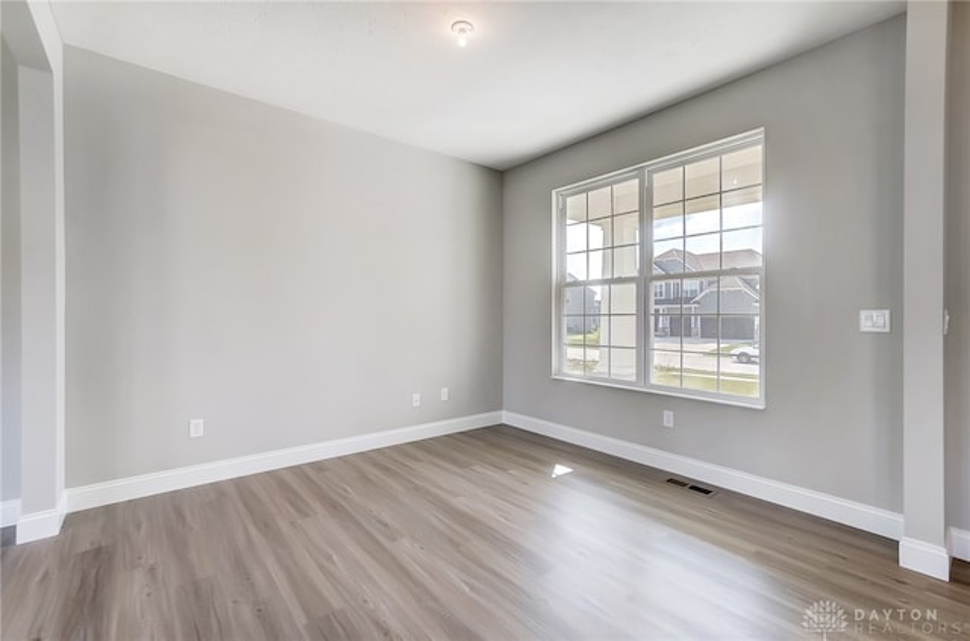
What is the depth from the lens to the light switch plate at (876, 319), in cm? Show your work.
Edges: (859, 321), (890, 321)
True span parallel to the image plane ≈ 17.7 cm
Span in the image = 890 - 859 = 31 px
Focal length ≈ 430 px
Depth = focal length * true span / span in the image = 430 * 17.7 / 31 = 245.5 cm
